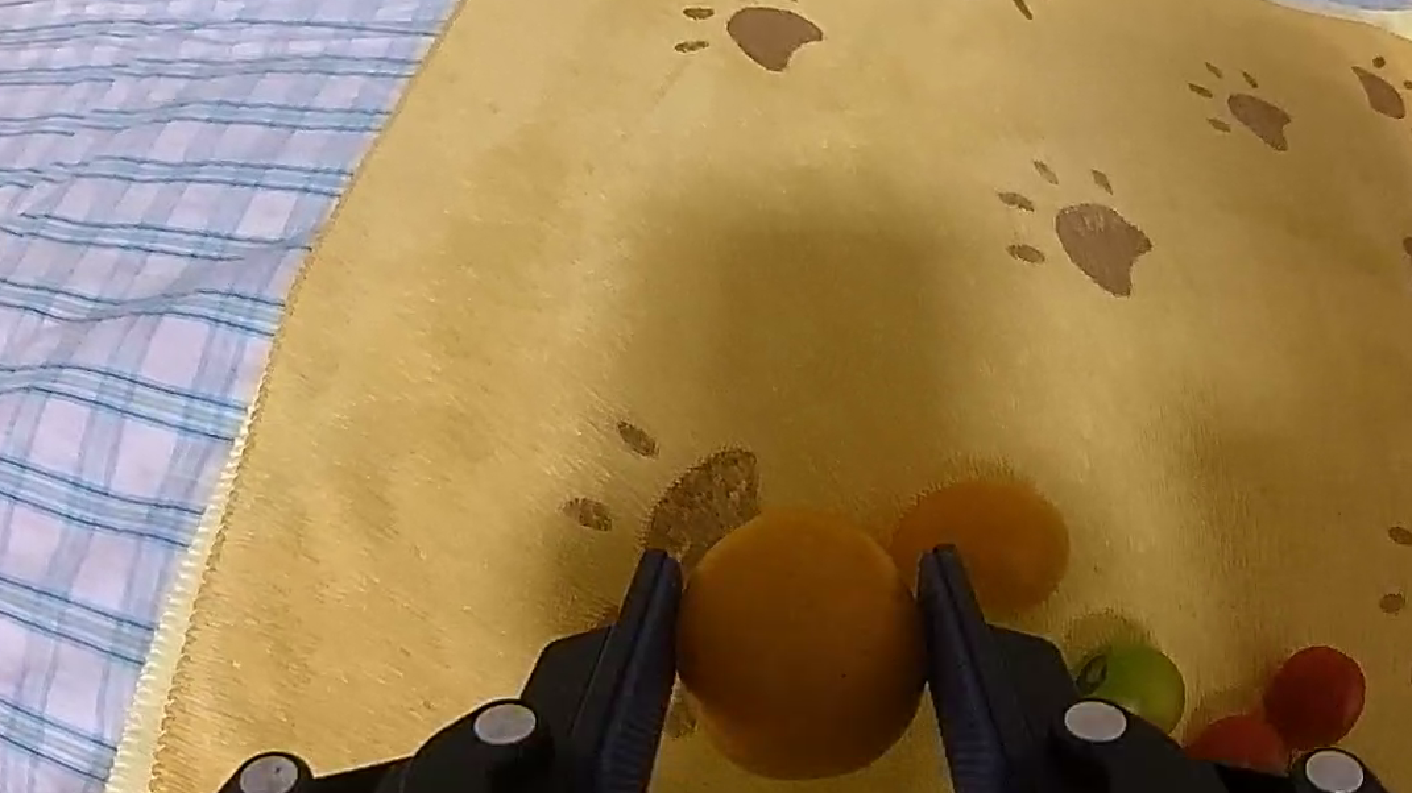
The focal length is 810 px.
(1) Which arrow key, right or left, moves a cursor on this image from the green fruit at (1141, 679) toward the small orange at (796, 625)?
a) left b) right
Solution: a)
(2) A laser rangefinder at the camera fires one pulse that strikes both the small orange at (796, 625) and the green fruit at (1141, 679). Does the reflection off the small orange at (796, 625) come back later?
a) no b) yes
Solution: a)
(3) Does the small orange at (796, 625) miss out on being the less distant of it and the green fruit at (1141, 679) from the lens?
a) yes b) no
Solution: b)
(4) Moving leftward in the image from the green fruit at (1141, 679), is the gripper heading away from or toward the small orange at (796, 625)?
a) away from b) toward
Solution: b)
